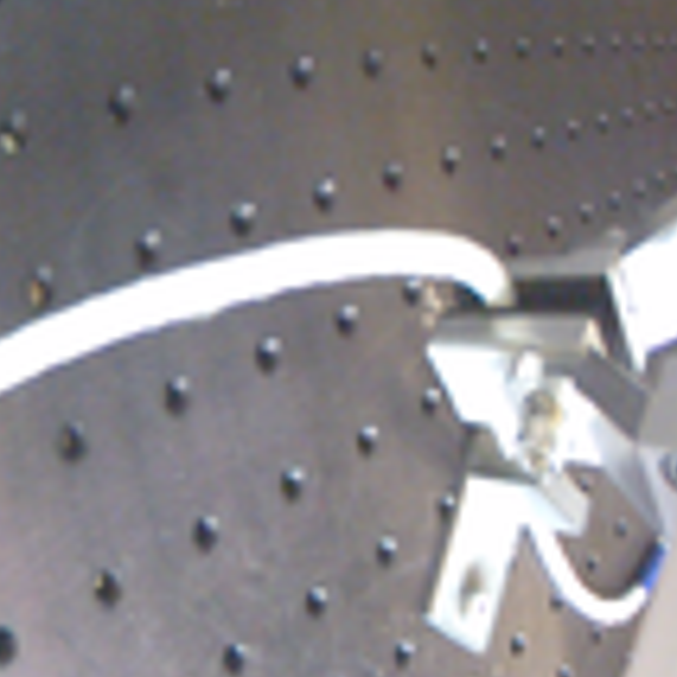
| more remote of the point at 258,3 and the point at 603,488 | The point at 603,488. |
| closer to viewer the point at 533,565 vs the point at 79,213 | The point at 79,213. |
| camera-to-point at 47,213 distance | 0.14 m. |
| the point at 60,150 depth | 0.15 m. |
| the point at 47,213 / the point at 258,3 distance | 0.08 m. |
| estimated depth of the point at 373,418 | 0.20 m. |
